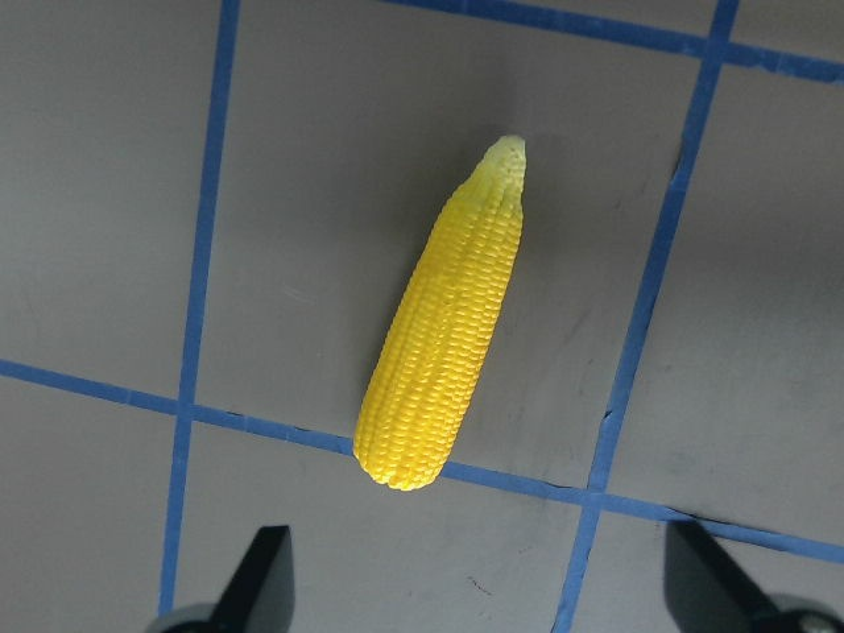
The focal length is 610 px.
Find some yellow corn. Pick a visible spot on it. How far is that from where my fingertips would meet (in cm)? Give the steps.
Where the fingertips would meet: at (472, 537), depth ≈ 16.0 cm
Yellow corn: at (423, 381), depth ≈ 29.1 cm
Ahead = object depth − fingertip depth = 29.1 − 16.0 = 13.1 cm
Right of the fingertips ≈ -1.4 cm
Down from the fingertips ≈ -2.7 cm
Straight-line distance = √(ahead² + right² + down²) = √(13.1² + (-1.4)² + (-2.7)²) = 13.4 cm
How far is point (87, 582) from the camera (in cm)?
38.3
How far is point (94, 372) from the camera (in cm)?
35.4
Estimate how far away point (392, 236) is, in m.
0.32
